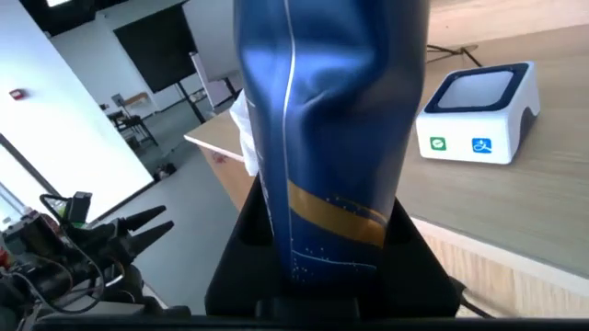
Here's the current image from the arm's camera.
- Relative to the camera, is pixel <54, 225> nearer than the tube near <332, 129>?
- No
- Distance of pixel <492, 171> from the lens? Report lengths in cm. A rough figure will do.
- About 31 cm
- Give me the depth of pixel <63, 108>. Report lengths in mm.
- About 2670 mm
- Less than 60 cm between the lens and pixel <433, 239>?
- Yes
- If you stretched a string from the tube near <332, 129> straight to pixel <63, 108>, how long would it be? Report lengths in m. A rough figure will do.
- About 3.37 m
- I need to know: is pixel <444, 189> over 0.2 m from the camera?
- Yes
